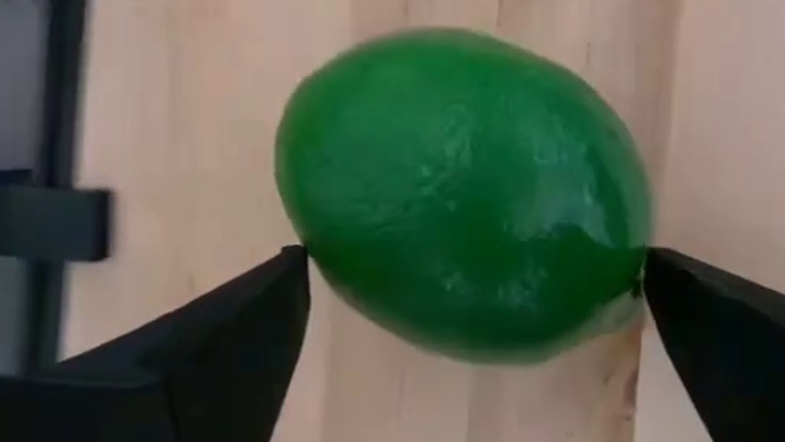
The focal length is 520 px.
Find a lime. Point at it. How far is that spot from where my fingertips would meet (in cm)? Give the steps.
Where the fingertips would meet: pixel (487, 266), depth ≈ 10.9 cm
Lime: pixel (463, 182), depth ≈ 8.5 cm
Ahead = object depth − fingertip depth = 8.5 − 10.9 = -2.4 cm
Right of the fingertips ≈ -0.6 cm
Down from the fingertips ≈ -1.8 cm
Total distance = √(ahead² + right² + down²) = √((-2.4)² + (-0.6)² + (-1.8)²) = 3.1 cm
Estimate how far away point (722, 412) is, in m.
0.083
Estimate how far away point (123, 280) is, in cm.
17.4
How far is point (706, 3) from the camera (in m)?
0.134
